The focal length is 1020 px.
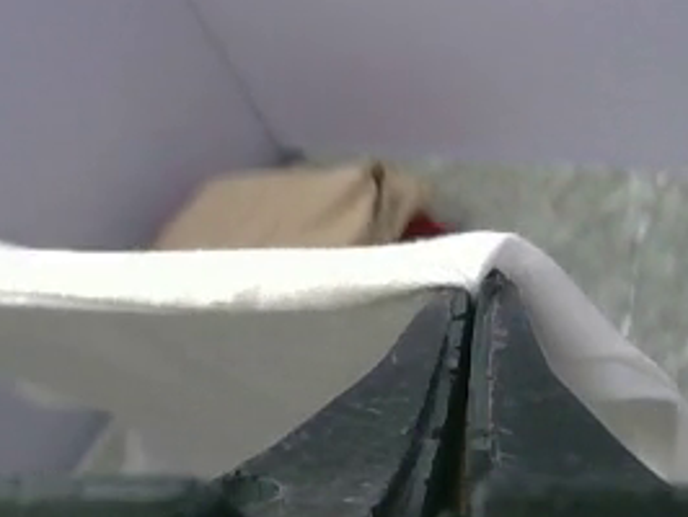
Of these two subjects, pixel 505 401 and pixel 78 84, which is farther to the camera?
pixel 78 84

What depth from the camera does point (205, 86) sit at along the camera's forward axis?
1138 millimetres

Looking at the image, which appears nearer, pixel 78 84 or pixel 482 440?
pixel 482 440

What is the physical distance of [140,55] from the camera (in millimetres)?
1070

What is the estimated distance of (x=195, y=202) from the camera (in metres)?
1.040

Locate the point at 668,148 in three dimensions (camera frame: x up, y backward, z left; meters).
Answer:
(0.100, -0.895, -0.296)

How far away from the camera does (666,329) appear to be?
799 mm

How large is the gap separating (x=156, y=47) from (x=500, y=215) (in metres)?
0.401

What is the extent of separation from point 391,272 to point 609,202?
78.8 cm

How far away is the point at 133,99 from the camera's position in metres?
1.067

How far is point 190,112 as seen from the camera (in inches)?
44.33

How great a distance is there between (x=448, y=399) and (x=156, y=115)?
1022 mm

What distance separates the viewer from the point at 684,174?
2.943ft

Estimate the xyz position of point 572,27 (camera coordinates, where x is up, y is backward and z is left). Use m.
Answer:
(0.198, -0.843, -0.195)

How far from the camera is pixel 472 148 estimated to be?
1.044 metres

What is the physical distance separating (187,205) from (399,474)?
1.069 m

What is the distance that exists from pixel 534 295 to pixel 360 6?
842mm

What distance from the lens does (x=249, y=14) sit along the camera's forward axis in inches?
41.87

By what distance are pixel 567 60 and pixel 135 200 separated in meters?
0.469

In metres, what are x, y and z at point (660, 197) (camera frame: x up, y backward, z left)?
(0.054, -0.892, -0.286)
